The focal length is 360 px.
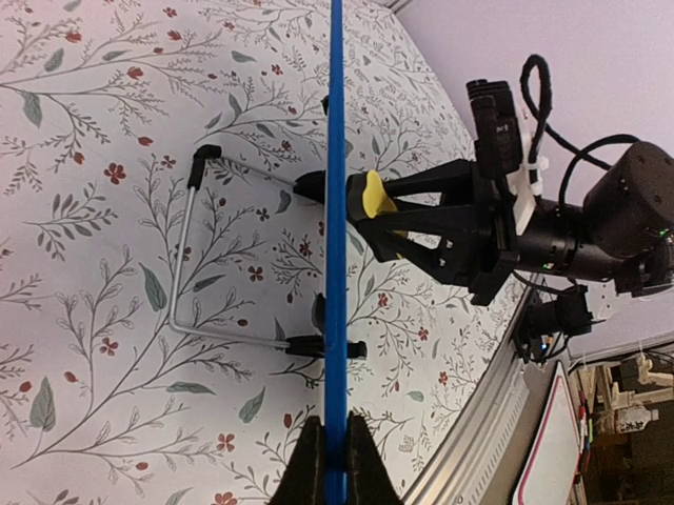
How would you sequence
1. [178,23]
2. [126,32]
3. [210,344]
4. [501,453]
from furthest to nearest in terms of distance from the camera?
[501,453], [178,23], [126,32], [210,344]

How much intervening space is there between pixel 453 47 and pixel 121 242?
811 mm

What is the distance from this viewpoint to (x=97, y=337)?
188 millimetres

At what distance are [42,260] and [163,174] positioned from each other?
11.4cm

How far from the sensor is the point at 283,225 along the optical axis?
31.7 cm

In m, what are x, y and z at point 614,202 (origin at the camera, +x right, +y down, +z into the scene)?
(0.167, -0.027, 0.167)

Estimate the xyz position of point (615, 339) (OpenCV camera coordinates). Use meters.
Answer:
(0.705, 0.229, 0.688)

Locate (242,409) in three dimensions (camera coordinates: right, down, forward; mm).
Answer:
(-66, 117, 236)

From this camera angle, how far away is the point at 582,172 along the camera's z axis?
2.088 ft

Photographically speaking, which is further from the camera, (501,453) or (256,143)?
(501,453)

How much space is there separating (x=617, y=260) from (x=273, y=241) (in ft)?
0.912

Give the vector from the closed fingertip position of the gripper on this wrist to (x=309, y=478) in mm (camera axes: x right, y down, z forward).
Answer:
(-5, -5, -30)

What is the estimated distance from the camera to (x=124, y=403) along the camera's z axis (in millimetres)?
185

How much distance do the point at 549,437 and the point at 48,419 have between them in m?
0.758

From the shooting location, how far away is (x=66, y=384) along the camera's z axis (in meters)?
0.165

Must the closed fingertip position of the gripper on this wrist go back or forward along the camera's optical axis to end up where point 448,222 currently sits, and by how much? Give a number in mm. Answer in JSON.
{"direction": "forward", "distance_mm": 122}

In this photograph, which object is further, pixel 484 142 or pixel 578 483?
pixel 578 483

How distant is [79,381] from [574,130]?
86.8cm

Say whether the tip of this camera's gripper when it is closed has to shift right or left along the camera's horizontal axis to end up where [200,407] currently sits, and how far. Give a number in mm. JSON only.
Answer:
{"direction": "left", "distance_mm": 91}

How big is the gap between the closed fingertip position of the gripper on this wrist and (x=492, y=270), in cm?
15.5

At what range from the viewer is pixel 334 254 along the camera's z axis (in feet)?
0.326

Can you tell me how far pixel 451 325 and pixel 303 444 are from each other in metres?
0.399

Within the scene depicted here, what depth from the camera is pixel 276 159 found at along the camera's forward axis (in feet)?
1.101

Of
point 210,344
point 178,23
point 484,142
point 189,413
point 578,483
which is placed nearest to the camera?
point 484,142

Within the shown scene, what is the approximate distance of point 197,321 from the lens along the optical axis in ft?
0.778

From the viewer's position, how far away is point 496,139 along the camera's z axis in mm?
169
